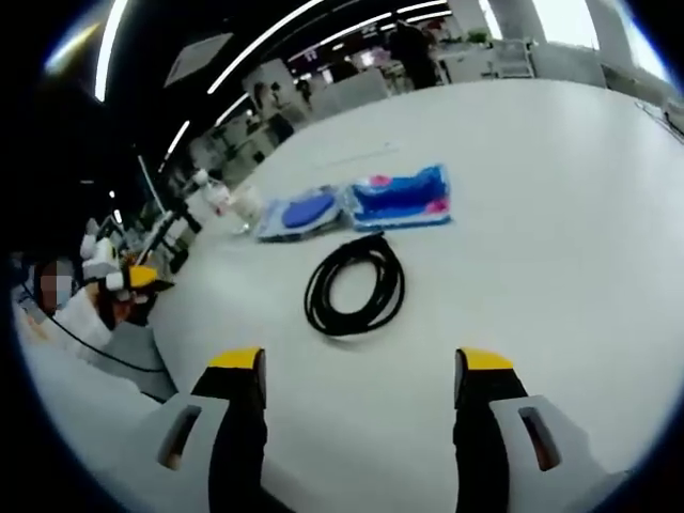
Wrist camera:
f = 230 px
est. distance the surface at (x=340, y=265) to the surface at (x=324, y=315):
2.5 inches
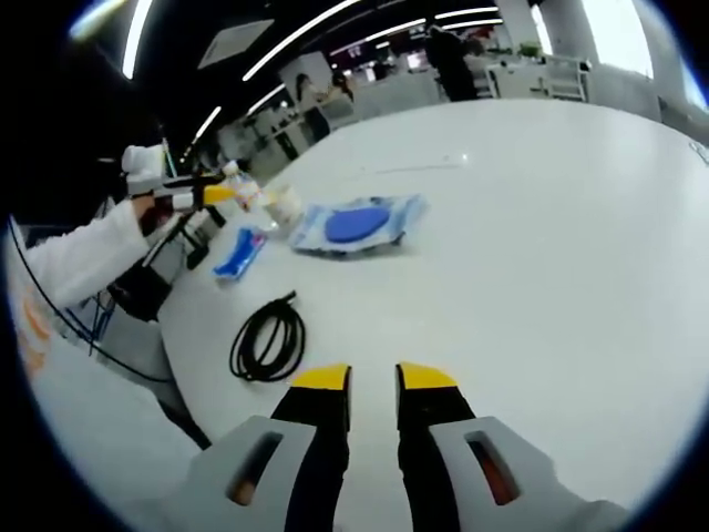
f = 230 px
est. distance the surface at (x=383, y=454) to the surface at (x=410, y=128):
30.2 inches
